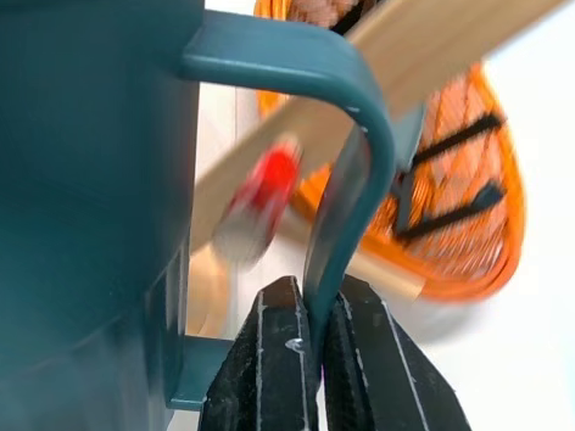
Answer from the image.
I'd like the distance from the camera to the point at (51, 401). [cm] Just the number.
7.2
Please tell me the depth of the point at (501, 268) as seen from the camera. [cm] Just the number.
32.8
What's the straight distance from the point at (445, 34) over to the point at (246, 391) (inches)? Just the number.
3.0
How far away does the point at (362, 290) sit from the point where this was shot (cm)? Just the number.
8.1
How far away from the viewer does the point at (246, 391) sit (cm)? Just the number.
6.3
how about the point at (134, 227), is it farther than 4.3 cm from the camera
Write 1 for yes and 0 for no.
1
